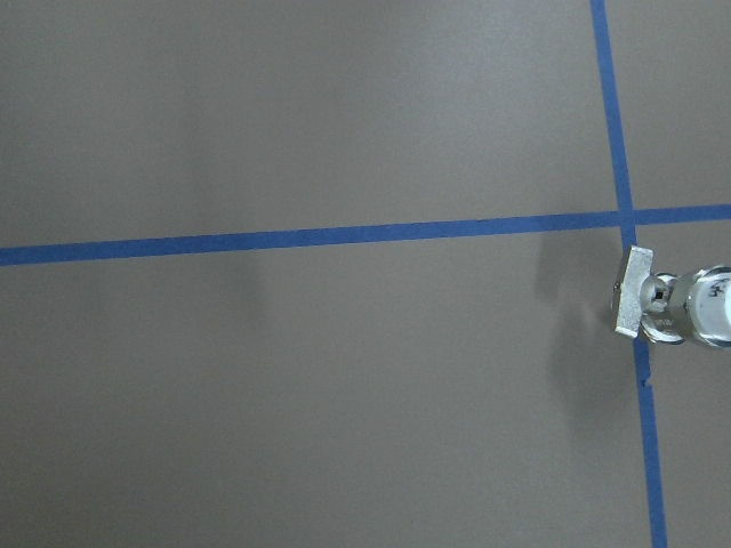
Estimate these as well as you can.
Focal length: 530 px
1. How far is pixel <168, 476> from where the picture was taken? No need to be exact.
30 centimetres
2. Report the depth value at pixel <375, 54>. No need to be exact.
33 centimetres
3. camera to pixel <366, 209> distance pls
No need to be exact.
32 centimetres
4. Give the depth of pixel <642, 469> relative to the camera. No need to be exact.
33 centimetres
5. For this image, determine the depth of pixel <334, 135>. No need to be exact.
33 centimetres
